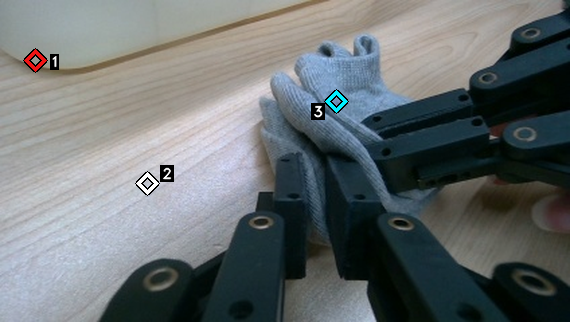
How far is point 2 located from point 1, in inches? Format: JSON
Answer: {"estimate_in": 2.8}
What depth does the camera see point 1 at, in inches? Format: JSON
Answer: {"estimate_in": 4.6}
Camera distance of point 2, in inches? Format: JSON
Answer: {"estimate_in": 4.3}
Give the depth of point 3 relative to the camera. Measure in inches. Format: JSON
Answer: {"estimate_in": 3.9}
